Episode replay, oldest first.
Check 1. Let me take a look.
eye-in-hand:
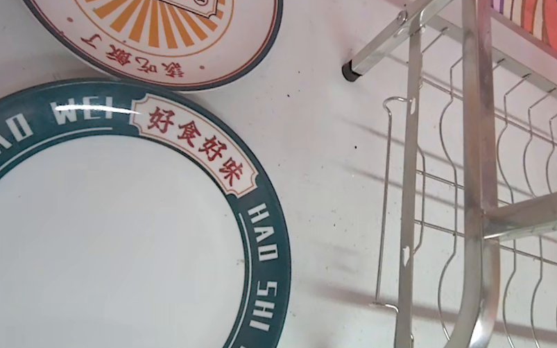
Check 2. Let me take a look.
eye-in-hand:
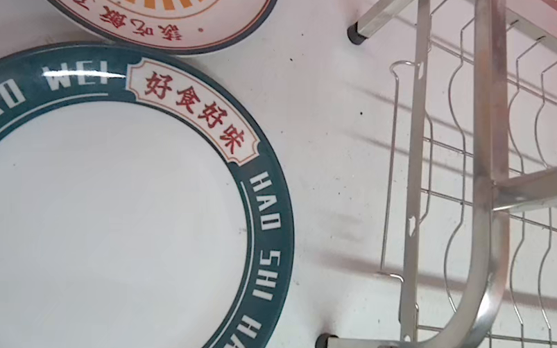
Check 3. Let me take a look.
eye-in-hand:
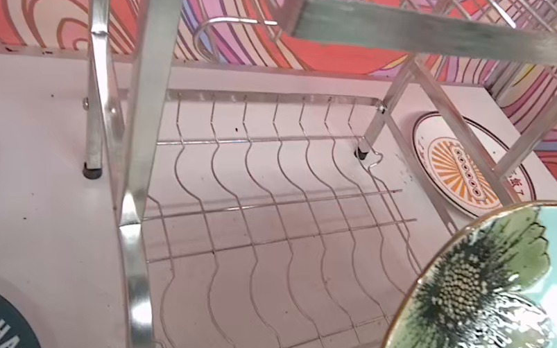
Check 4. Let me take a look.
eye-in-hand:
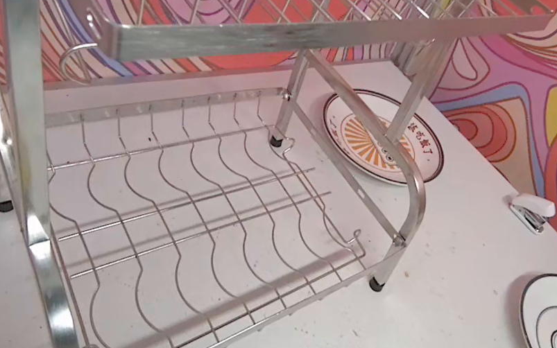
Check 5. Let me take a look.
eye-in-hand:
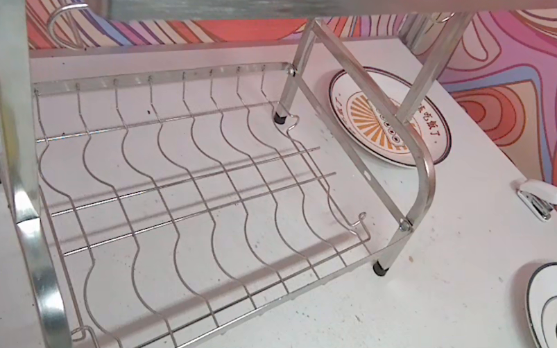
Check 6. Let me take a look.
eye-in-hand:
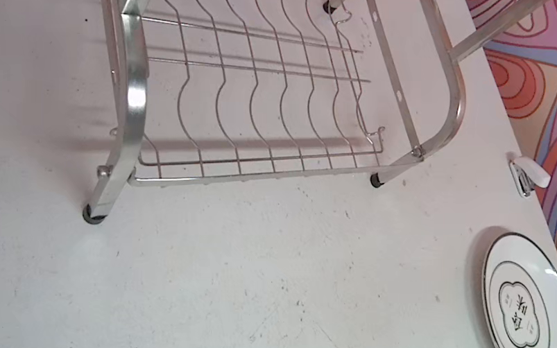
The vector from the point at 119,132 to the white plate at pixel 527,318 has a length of 22.8 inches.
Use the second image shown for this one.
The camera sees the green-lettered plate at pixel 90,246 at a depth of 10.6 inches.
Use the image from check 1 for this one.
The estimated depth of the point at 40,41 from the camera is 11.7 inches.
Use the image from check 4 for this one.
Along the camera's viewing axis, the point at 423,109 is 32.4 inches out.
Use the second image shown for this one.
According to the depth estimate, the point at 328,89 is 14.1 inches from the camera.
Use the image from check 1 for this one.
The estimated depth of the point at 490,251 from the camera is 8.2 inches.
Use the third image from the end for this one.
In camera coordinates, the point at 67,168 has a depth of 20.7 inches.
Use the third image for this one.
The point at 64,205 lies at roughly 17.0 inches from the camera.
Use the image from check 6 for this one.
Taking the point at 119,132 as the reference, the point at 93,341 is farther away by 2.8 inches.
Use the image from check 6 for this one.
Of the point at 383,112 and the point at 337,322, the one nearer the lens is the point at 337,322.
